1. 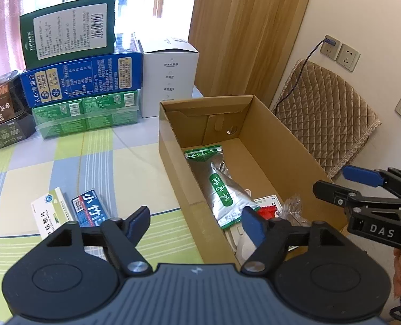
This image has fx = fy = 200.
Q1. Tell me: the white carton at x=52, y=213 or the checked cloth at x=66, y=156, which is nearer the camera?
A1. The white carton

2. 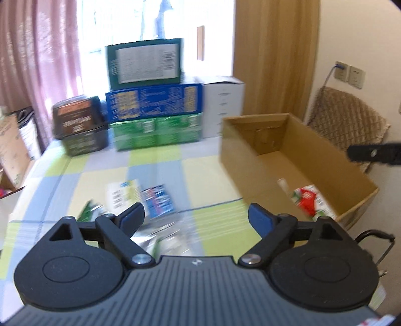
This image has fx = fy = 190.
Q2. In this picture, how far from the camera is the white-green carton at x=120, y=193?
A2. 14.3 inches

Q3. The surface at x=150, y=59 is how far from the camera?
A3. 16.5 inches

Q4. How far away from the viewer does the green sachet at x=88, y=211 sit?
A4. 12.4 inches

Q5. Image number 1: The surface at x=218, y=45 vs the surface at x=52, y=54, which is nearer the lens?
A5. The surface at x=52, y=54

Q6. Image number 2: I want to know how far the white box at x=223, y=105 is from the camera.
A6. 22.0 inches

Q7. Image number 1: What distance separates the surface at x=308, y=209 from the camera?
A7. 13.0 inches

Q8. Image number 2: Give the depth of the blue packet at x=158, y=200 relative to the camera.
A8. 14.0 inches

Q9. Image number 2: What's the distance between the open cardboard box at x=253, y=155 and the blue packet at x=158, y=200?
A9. 7.9 inches

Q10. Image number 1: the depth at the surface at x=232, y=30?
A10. 22.7 inches

